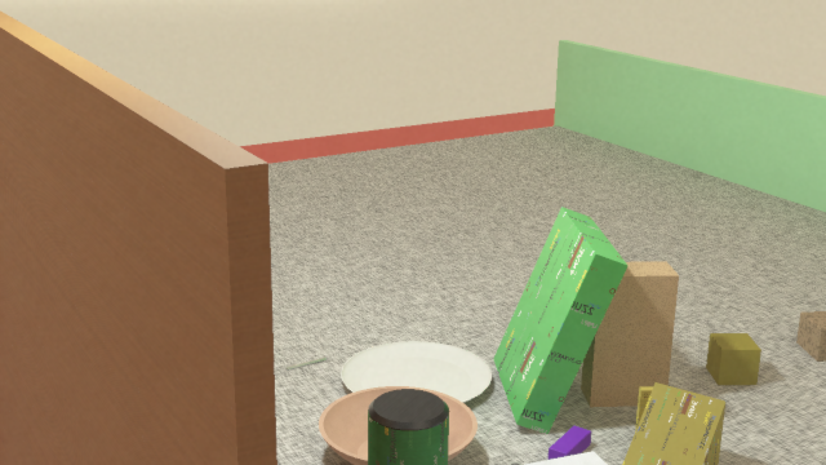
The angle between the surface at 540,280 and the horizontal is 69°.
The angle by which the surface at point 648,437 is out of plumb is 53°.
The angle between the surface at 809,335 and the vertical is 0°.
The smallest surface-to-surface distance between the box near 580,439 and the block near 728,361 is 208 mm.
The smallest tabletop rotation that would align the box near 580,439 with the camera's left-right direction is 56°.
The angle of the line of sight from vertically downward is 71°.
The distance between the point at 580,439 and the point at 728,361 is 238 mm.
